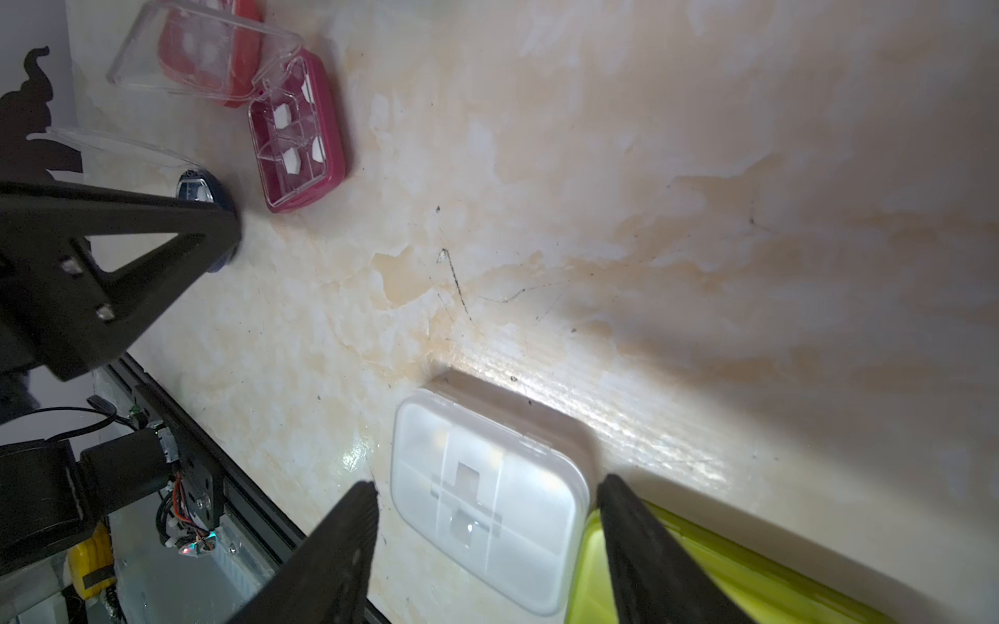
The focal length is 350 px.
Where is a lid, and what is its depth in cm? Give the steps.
Pixel: (490, 492)
Edge pixels: (394, 432), (576, 552)
Span in the image = √((576 − 394)² + (552 − 432)²) = 218 px
Actual span ≈ 9.7 cm
Distance = focal length × actual span / span in the image = 350 × 9.7 / 218 = 15.6 cm
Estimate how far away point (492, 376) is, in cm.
17.0
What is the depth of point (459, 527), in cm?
16.4
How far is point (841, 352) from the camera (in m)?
0.106
